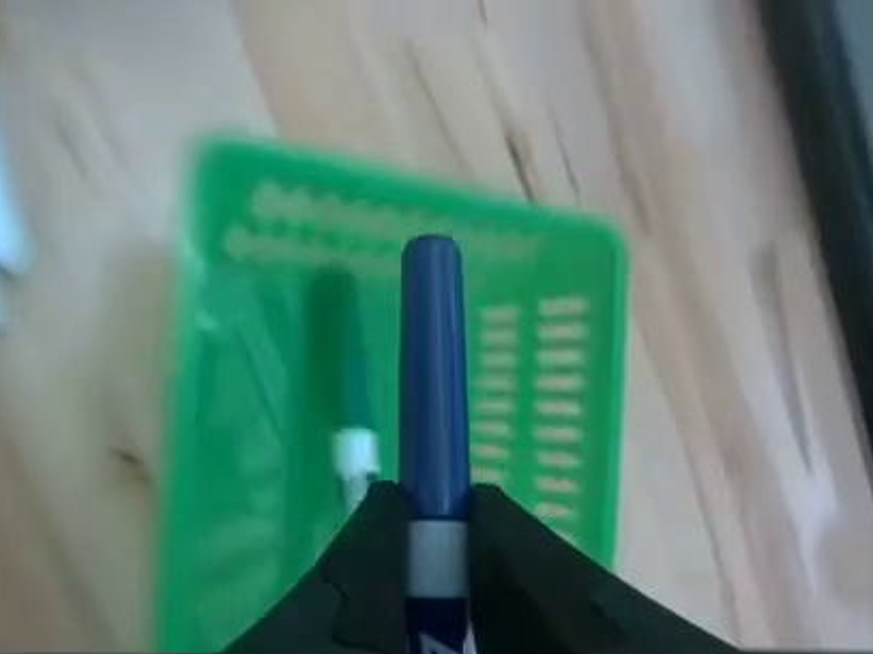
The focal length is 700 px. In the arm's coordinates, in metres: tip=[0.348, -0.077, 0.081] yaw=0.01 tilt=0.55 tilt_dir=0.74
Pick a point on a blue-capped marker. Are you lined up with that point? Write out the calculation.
Blue-capped marker: pixel (430, 387)
Spot straight below the gripper: (270, 456)
Error right in the picture ≈ -0.004 m
Error up in the picture ≈ 0.019 m
Picture right, in the arm's axes = (cos(yaw), sin(yaw)) = (cos(0.01), sin(0.01)) = (1.000, 0.010)
Picture up, in the arm's axes = (-sin(yaw), cos(yaw)) = (-0.010, 1.000)
Move = error right × picture right + error up × picture up = -0.004 × (1.000, 0.010) + 0.019 × (-0.010, 1.000) = (-0.004, 0.019) m
Target = tip + move = (0.348, -0.077) + (-0.004, 0.019) = (0.344, -0.058) m
Length of the move = √((-0.004)² + 0.019²) = 0.019 m
Lined up (within 0.02 m)? 0.019 < 0.02, so yes
